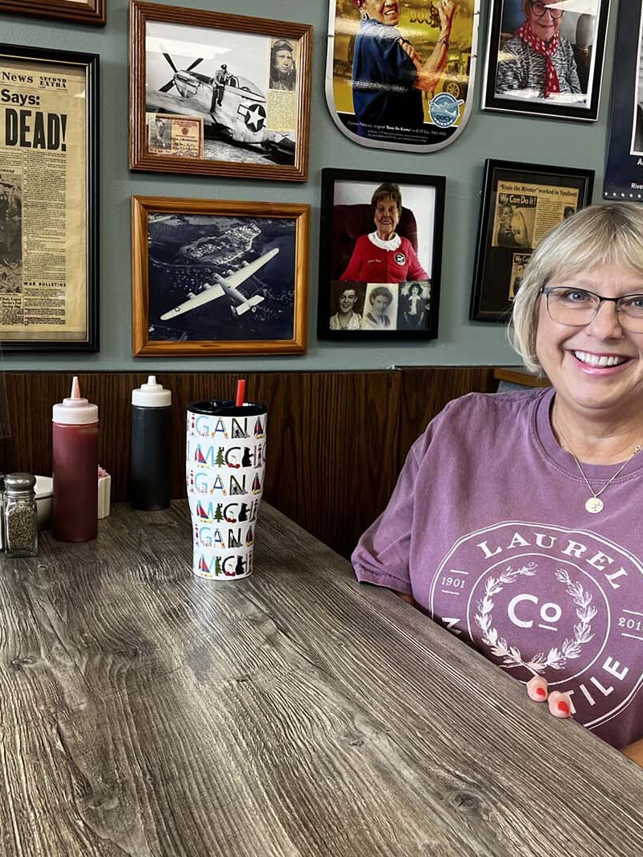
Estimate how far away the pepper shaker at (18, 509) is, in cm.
141.0
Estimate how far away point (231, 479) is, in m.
1.301
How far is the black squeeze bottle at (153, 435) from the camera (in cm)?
169.4
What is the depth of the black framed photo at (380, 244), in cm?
202.0
